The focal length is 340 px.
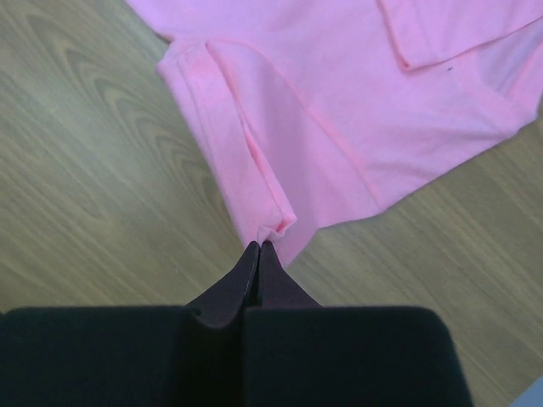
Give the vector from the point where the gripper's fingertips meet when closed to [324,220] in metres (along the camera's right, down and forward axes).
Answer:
(0.045, -0.008, 0.111)

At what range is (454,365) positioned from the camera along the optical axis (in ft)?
0.100

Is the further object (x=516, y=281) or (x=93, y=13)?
(x=516, y=281)

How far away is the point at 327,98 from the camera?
25.2 centimetres

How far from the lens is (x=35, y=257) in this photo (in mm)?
261

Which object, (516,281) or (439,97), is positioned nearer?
(439,97)

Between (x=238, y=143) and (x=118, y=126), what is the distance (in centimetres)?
10.3

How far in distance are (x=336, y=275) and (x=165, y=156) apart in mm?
162

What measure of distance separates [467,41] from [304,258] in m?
0.202

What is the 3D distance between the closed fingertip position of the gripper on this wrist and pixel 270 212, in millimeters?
60

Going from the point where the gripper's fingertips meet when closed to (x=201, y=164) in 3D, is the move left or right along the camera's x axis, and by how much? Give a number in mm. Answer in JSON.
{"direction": "left", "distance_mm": 49}

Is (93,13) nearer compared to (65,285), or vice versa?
(93,13)

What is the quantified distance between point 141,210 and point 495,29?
0.297 m

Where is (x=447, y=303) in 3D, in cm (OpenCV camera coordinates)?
(14.2, 7.9, 27.1)

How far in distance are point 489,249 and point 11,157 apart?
0.381 metres

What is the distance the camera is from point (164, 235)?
0.261m

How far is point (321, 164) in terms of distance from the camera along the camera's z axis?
0.255 meters

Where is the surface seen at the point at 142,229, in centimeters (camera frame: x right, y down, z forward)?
(-10.2, 1.8, 26.0)

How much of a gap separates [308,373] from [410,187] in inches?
9.97

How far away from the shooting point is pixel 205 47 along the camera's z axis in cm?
23.6

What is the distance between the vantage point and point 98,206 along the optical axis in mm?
258

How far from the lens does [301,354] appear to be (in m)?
0.031

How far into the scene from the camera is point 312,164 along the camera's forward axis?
0.833 feet

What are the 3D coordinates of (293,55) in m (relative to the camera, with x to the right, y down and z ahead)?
(0.015, -0.112, 0.248)

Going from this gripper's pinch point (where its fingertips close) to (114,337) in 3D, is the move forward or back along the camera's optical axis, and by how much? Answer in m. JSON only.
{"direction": "back", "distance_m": 0.117}
